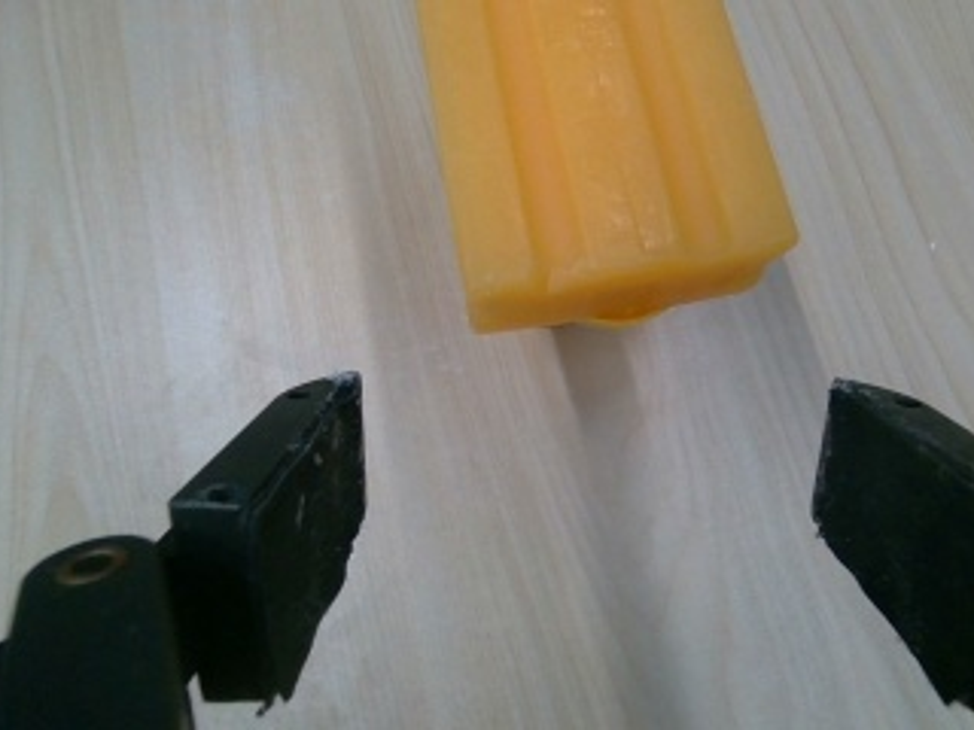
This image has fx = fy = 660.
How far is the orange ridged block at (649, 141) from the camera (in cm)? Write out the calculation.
Actual span ≈ 7.0 cm
Opposite edges: (446, 172), (762, 124)
Span in pixels = sqrt((762 - 446)^2 + (172 - 124)^2) = 320 px
Depth = focal length * actual span / span in pixels = 660 * 7.0 / 320 = 14.4 cm
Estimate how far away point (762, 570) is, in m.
0.203
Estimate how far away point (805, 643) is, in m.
0.198
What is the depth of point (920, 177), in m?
0.241
